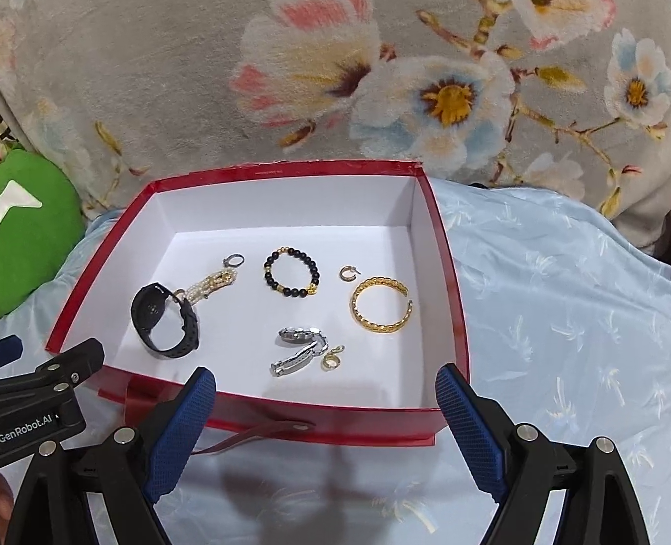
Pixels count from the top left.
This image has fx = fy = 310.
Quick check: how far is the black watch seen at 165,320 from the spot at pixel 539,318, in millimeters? 409 millimeters
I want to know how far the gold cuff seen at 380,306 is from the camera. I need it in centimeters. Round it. 29 centimeters
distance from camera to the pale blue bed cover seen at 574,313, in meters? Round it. 0.28 meters
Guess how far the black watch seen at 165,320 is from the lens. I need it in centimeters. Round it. 29 centimeters
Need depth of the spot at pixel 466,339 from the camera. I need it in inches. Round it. 7 inches
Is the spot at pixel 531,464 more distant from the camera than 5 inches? No
